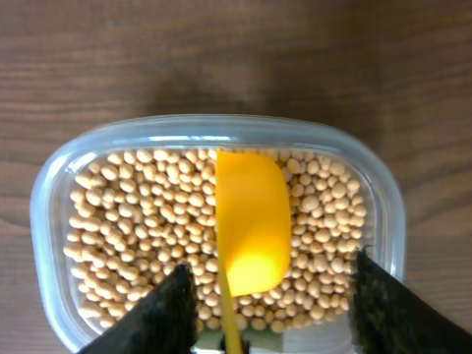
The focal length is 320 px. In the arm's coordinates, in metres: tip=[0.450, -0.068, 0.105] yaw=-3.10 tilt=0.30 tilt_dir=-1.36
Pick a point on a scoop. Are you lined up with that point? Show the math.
Scoop: pixel (251, 188)
Going straight down, the gripper lands at: (267, 245)
Offset right in the picture ≈ -0.008 m
Offset up in the picture ≈ 0.023 m
Picture right, in the arm's axes = (cos(yaw), sin(yaw)) = (cos(-3.10), sin(-3.10)) = (-0.999, -0.042)
Picture up, in the arm's axes = (-sin(yaw), cos(yaw)) = (0.042, -0.999)
Move = offset right × picture right + offset up × picture up = -0.008 × (-0.999, -0.042) + 0.023 × (0.042, -0.999) = (0.009, -0.023) m
Target = tip + move = (0.450, -0.068) + (0.009, -0.023) = (0.459, -0.091) m
Length of the move = √(0.009² + (-0.023)²) = 0.025 m
Lined up (within 0.02 m)? 0.025 ≥ 0.02, so no
